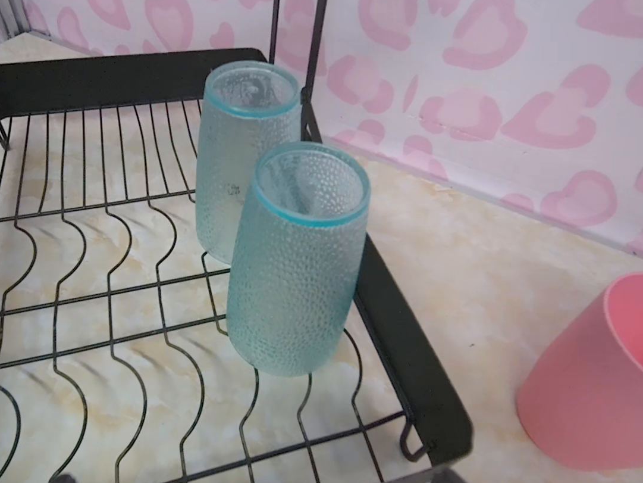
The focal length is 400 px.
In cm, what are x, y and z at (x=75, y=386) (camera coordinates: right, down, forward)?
(-15.1, 8.4, 21.8)

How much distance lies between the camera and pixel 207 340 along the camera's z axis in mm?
255

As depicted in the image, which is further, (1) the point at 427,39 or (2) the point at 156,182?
(1) the point at 427,39

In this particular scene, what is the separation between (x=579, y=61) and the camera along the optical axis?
38.8 centimetres

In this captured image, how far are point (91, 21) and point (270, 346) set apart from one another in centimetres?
55.0

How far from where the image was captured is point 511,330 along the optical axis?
341mm

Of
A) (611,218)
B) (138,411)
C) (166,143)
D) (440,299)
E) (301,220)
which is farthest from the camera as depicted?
(611,218)

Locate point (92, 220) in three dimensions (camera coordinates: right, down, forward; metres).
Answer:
(-0.189, -0.016, 0.304)

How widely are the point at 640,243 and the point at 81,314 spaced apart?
0.519 meters

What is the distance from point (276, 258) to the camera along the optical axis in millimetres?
188

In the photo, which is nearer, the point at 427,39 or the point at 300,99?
the point at 300,99

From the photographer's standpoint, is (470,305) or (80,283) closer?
(80,283)

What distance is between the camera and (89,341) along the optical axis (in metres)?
0.238

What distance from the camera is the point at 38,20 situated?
56.7 centimetres

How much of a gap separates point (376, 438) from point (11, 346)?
237 mm

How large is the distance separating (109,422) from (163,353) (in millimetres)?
50

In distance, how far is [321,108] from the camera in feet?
1.614

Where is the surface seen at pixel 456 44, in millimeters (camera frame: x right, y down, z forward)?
(120, -169, 409)

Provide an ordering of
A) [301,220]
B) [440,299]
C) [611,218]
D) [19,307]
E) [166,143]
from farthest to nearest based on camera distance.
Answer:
[611,218] > [166,143] > [440,299] > [19,307] > [301,220]

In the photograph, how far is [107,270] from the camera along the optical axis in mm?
275

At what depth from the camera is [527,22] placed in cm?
38.4

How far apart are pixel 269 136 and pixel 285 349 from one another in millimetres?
116

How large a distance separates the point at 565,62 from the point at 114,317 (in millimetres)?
416
